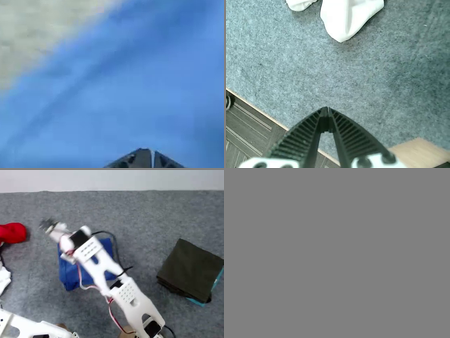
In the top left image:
pixel [169, 29] z distance from camera	18.6cm.
real distance pixel [169, 29] to the blue shirt at [177, 70]	2.1cm.
d(pixel [125, 133], pixel [221, 102])	5.5cm.
the blue shirt at [177, 70] depth from viewpoint	18.8cm.
